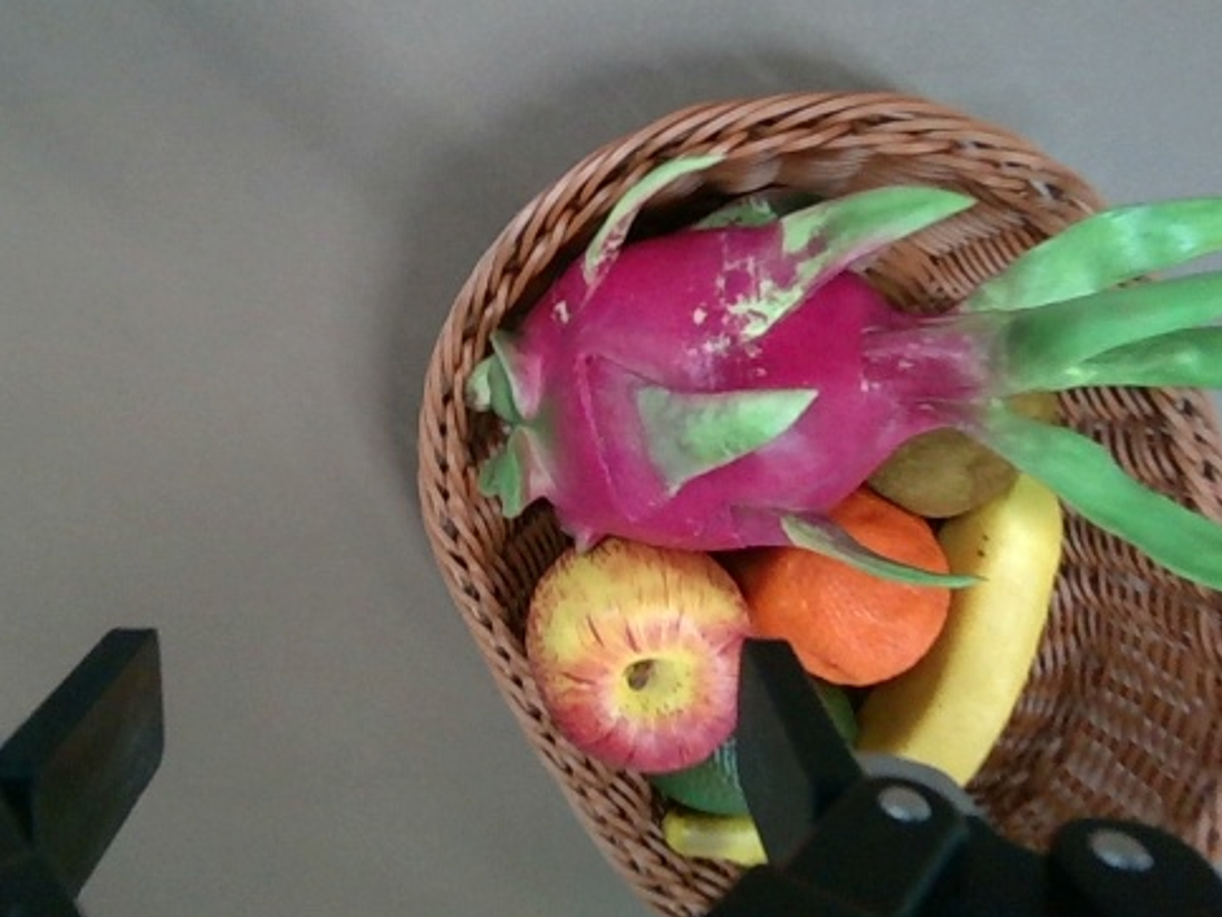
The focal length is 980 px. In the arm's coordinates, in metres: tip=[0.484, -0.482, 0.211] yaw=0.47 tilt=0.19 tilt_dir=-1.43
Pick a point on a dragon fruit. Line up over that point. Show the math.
Dragon fruit: at (735, 405)
Going straight down, the gripper lands at: (502, 427)
Error right in the image ~ 0.060 m
Error up in the image ~ 0.021 m
Image right, in the arm's axes = (cos(yaw), sin(yaw)) = (cos(0.47), sin(0.47)) = (0.892, 0.453)
Image up, in the arm's axes = (-sin(yaw), cos(yaw)) = (-0.453, 0.892)
Move = error right * image right + error up * image up = 0.060 * (0.892, 0.453) + 0.021 * (-0.453, 0.892) = (0.044, 0.046) m
Target = tip + move = (0.484, -0.482) + (0.044, 0.046) = (0.528, -0.436) m
Distance to move = sqrt(0.044**2 + 0.046**2) = 0.064 m
Lined up before moving (within 0.02 m)? 0.064 >= 0.02, so no
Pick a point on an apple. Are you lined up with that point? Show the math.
Apple: at (637, 650)
Going straight down, the gripper lands at: (502, 427)
Error right in the image ~ 0.039 m
Error up in the image ~ -0.065 m
Image right, in the arm's axes = (cos(yaw), sin(yaw)) = (cos(0.47), sin(0.47)) = (0.892, 0.453)
Image up, in the arm's axes = (-sin(yaw), cos(yaw)) = (-0.453, 0.892)
Move = error right * image right + error up * image up = 0.039 * (0.892, 0.453) + (-0.065) * (-0.453, 0.892) = (0.064, -0.040) m
Target = tip + move = (0.484, -0.482) + (0.064, -0.040) = (0.548, -0.522) m
Distance to move = sqrt(0.064**2 + (-0.040)**2) = 0.075 m
Lined up (within 0.02 m)? 0.075 >= 0.02, so no
